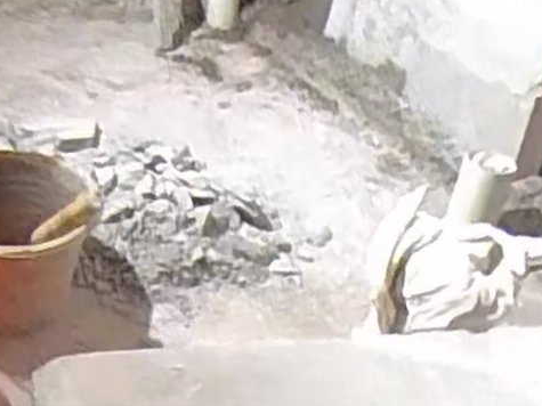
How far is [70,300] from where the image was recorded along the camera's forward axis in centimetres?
135.6

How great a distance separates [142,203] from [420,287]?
20.40 inches

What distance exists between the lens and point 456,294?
1.147 metres

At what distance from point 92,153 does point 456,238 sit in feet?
2.642

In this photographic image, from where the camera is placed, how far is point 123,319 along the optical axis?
136.7 cm

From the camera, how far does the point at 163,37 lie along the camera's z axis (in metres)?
2.463

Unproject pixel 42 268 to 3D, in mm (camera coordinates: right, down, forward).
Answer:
(-357, 103, 1361)

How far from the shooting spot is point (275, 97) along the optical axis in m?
2.208

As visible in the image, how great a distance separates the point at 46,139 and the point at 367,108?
781mm

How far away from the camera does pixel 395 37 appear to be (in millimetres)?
1998

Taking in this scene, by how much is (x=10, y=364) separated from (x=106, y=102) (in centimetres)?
89.3

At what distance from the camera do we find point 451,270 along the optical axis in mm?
1179

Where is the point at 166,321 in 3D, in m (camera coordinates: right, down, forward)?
(-0.164, 0.185, 1.381)

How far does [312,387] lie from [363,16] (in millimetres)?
1383

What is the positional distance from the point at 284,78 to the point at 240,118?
263 millimetres

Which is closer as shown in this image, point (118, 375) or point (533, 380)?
point (118, 375)

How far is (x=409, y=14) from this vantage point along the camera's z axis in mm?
1954

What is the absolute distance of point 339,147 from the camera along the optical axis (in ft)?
6.826

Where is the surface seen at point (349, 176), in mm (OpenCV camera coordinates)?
(169, -58, 2016)
